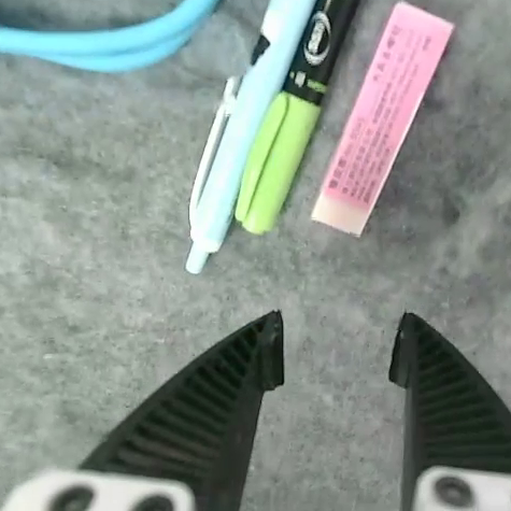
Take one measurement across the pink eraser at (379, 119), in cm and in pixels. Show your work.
Physical size ≈ 1.6 cm
Opposite edges: (353, 109), (408, 131)
Size in the image = √((408 - 353)² + (131 - 109)²) = 59 px
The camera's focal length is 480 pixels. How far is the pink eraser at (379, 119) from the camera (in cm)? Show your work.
Depth = focal length × physical size / size in the image = 480 × 1.6 / 59 = 13.0 cm
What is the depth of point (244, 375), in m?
0.107
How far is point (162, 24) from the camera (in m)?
0.127
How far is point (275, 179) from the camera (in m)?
0.144
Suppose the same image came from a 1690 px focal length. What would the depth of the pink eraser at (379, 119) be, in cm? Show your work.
Depth = focal length × physical size / size in the image = 1690 × 1.6 / 59 = 45.8 cm
